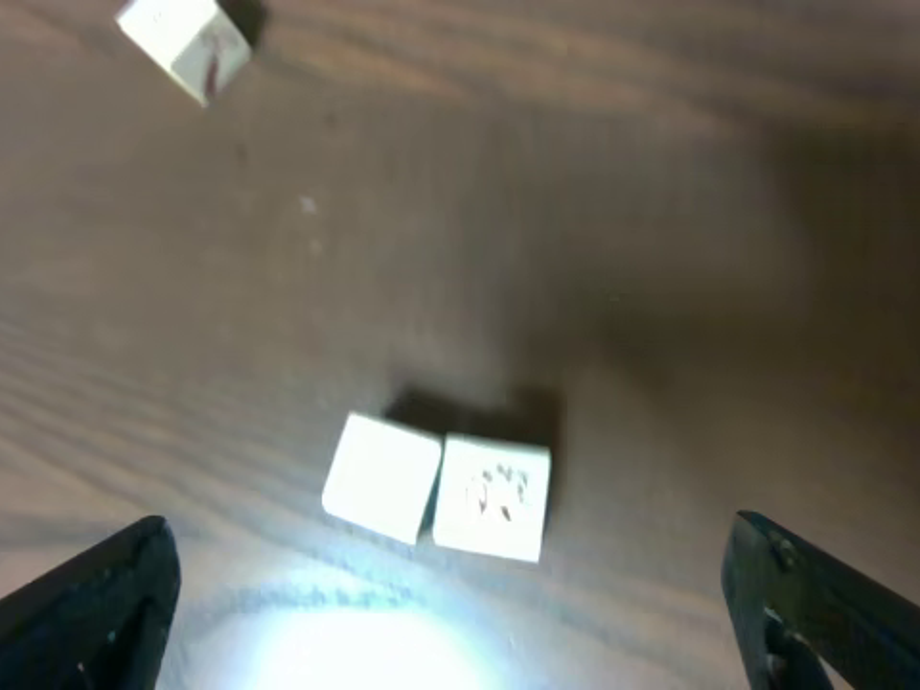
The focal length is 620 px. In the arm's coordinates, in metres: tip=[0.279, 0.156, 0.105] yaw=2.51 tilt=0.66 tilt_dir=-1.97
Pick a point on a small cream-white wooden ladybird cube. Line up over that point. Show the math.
Small cream-white wooden ladybird cube: at (489, 524)
Going straight down, the gripper lands at: (492, 527)
Offset right in the image ≈ -0.001 m
Offset up in the image ≈ 0.001 m
Image right, in the arm's axes = (cos(yaw), sin(yaw)) = (cos(2.51), sin(2.51)) = (-0.807, 0.590)
Image up, in the arm's axes = (-sin(yaw), cos(yaw)) = (-0.590, -0.807)
Move = offset right × image right + offset up × image up = -0.001 × (-0.807, 0.590) + 0.001 × (-0.590, -0.807) = (0.000, -0.001) m
Target = tip + move = (0.279, 0.156) + (0.000, -0.001) = (0.279, 0.155) m
Distance to move = √(0.000² + (-0.001)²) = 0.001 m
Already lined up (within 0.02 m)? 0.001 < 0.02, so yes
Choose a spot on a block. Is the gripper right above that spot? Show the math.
Block: at (388, 457)
Going straight down, the gripper lands at: (492, 527)
Offset right in the image ≈ -0.031 m
Offset up in the image ≈ 0.020 m
Image right, in the arm's axes = (cos(yaw), sin(yaw)) = (cos(2.51), sin(2.51)) = (-0.807, 0.590)
Image up, in the arm's axes = (-sin(yaw), cos(yaw)) = (-0.590, -0.807)
Move = offset right × image right + offset up × image up = -0.031 × (-0.807, 0.590) + 0.020 × (-0.590, -0.807) = (0.013, -0.034) m
Target = tip + move = (0.279, 0.156) + (0.013, -0.034) = (0.292, 0.122) m
Distance to move = √(0.013² + (-0.034)²) = 0.036 m
Lined up (within 0.02 m)? 0.036 ≥ 0.02, so no
